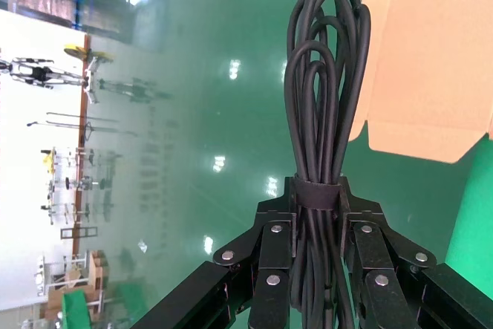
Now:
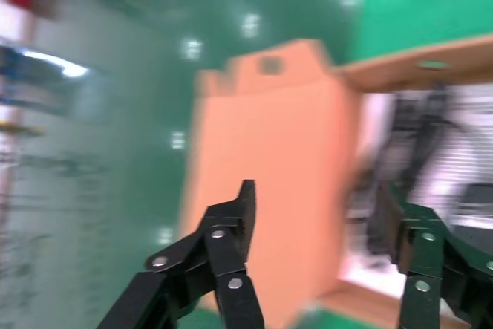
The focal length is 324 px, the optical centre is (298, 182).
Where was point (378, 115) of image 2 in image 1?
out of view
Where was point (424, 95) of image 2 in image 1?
out of view
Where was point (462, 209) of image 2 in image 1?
out of view
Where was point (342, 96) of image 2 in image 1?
out of view
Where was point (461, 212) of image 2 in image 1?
out of view
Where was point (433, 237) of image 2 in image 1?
on the gripper
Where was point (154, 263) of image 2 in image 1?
on the gripper
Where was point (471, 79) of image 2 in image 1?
out of view
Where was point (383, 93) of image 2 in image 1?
out of view
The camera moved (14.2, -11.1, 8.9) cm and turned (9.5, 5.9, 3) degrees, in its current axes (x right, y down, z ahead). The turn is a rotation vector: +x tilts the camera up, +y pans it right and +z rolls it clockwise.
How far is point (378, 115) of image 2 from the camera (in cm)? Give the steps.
Match in image 1: out of view, so can't triangulate
Depth ≈ 35.1 cm
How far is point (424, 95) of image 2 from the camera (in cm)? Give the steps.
Match in image 1: out of view, so can't triangulate
Depth ≈ 31.5 cm
